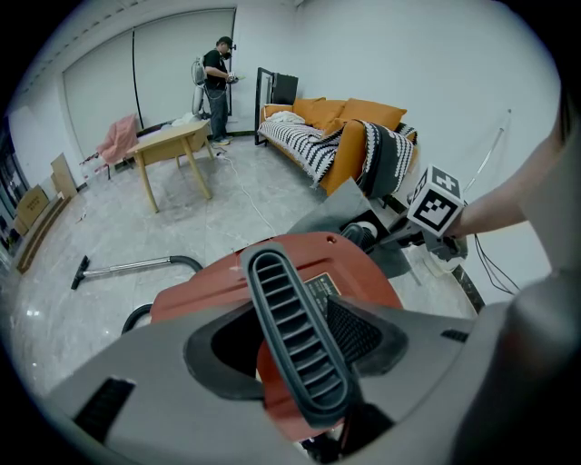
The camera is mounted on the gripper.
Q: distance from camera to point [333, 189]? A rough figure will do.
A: Along the camera's viewing axis, point [333, 189] is 681 millimetres out.
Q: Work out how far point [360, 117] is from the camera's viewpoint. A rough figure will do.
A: The camera depth at point [360, 117] is 762 millimetres.
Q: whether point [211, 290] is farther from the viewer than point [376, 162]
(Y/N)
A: N
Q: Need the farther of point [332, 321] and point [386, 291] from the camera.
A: Ranking point [332, 321] and point [386, 291] by depth, the farther comes out as point [386, 291].
